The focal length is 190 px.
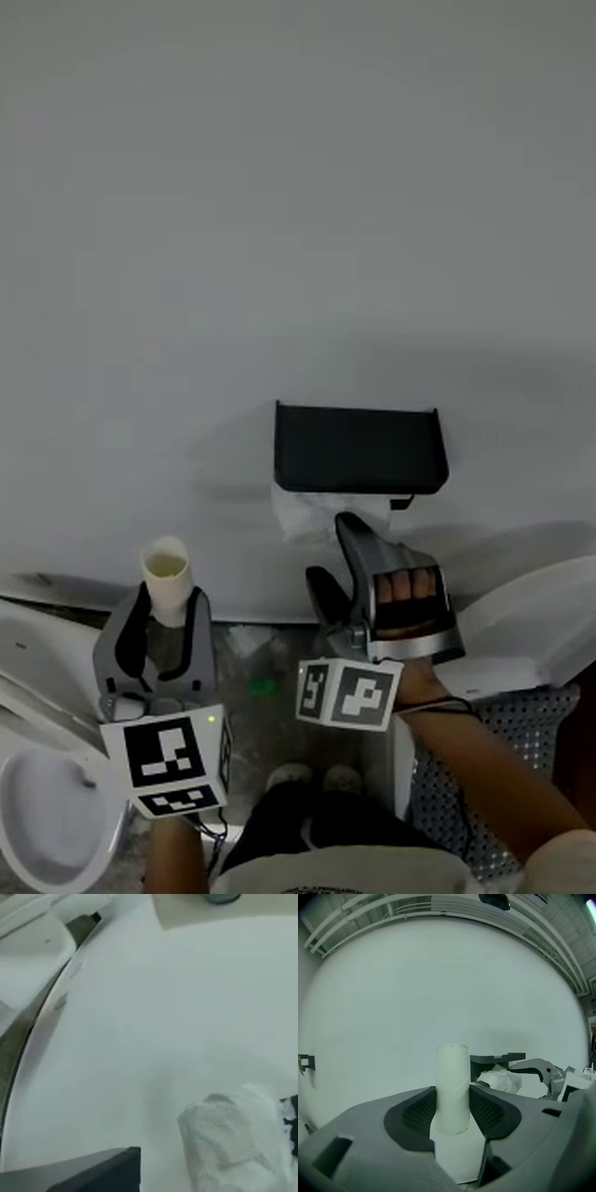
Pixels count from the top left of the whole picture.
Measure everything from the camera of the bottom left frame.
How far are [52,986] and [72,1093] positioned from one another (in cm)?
96.6

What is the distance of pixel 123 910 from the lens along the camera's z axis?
1.430 meters

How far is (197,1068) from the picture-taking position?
26.1 cm

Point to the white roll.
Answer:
[243,1170]

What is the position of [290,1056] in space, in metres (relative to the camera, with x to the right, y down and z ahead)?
(0.169, 0.015, 0.182)

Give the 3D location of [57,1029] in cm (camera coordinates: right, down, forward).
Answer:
(-32.7, -5.0, 68.8)

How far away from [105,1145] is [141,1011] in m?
0.269

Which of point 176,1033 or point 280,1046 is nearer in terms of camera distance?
point 280,1046

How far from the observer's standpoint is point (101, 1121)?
0.330m

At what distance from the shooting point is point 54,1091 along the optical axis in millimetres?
485

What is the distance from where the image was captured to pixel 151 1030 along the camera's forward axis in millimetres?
364

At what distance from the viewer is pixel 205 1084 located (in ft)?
0.786

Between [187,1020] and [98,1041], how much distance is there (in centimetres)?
23.6

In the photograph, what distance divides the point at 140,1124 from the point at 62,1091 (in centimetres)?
27.0

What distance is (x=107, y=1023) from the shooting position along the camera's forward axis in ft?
1.589

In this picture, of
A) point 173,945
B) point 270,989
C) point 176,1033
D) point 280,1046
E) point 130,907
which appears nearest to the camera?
point 280,1046

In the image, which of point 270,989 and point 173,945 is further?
point 173,945

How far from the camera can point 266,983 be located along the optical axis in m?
0.260
